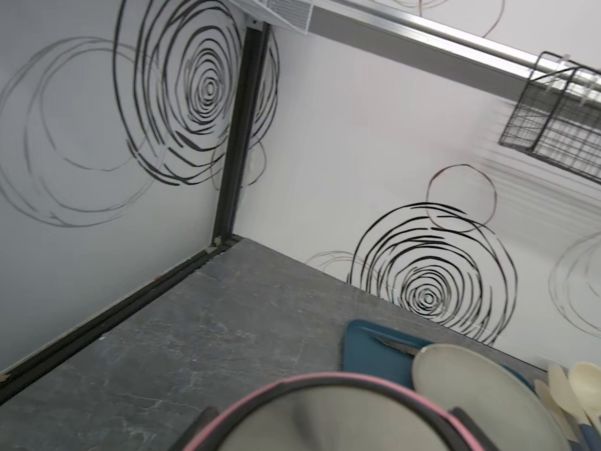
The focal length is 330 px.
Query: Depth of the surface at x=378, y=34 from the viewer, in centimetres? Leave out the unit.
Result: 53.2
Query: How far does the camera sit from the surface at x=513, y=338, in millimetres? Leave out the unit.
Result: 579
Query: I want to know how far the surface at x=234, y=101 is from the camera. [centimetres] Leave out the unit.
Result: 59.8
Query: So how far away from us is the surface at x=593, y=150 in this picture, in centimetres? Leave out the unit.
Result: 45.9
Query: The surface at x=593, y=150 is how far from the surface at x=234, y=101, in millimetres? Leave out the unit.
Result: 591
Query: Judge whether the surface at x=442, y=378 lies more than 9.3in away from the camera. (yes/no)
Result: yes
